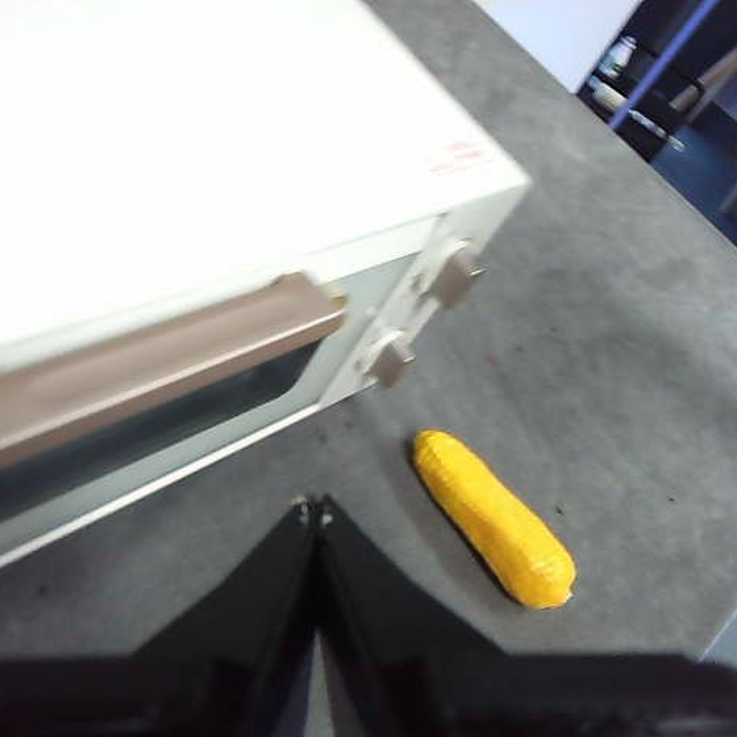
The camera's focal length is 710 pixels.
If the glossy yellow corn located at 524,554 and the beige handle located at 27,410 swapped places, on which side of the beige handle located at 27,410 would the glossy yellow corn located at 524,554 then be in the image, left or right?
left

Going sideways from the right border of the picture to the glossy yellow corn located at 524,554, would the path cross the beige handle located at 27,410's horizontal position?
no

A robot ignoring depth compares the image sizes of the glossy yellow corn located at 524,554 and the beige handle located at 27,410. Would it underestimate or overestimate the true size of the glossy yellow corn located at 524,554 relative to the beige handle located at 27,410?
underestimate

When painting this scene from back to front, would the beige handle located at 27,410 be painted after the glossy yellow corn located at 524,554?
yes

